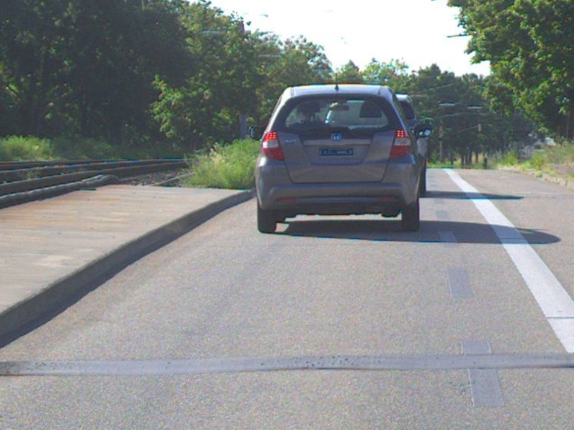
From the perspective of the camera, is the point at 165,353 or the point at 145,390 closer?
the point at 145,390

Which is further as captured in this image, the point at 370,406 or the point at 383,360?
the point at 383,360

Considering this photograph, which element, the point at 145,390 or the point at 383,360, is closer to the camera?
the point at 145,390

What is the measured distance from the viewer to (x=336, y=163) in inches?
1027

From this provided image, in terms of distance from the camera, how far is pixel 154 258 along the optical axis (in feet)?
74.6

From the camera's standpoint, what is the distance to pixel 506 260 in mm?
22384

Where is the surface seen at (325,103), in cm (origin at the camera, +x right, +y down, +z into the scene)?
(39, -116, 2769)

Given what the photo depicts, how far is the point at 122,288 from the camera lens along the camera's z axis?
19235mm

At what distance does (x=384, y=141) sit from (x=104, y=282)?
6.66 metres

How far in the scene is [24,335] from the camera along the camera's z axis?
1593cm

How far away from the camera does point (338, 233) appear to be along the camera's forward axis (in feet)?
87.2

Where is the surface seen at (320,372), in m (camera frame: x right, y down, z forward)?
(0.17, 0.82, 13.87)

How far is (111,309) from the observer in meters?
17.9

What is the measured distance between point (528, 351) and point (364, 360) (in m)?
1.13

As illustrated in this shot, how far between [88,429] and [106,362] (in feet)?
8.97

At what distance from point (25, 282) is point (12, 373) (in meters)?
4.45

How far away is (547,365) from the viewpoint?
14.1 m

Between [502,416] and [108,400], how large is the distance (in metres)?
1.90

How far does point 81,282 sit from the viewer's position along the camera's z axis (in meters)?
18.6

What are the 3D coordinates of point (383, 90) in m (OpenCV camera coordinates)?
(0.95, -1.23, 26.37)

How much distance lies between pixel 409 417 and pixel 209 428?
3.18 ft
